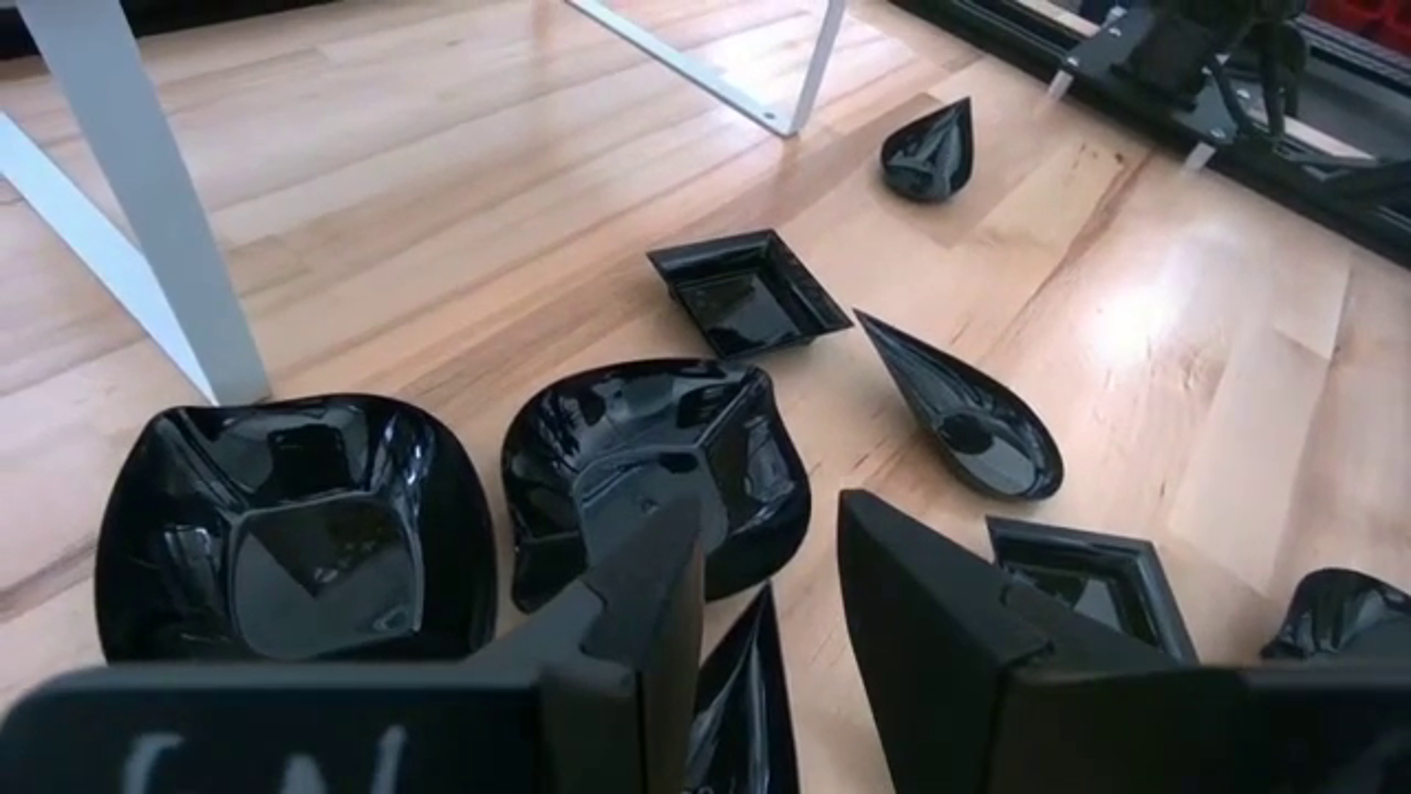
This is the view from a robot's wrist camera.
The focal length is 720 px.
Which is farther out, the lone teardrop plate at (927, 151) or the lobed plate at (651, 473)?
the lone teardrop plate
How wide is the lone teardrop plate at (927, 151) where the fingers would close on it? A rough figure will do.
5 cm
